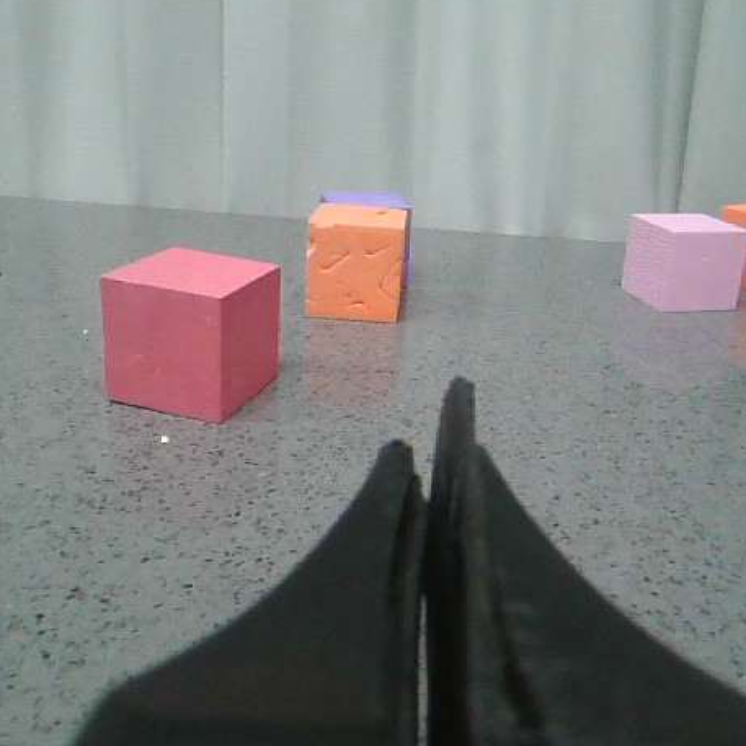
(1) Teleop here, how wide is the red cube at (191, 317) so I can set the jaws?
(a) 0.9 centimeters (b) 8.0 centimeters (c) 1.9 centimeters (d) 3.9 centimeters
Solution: b
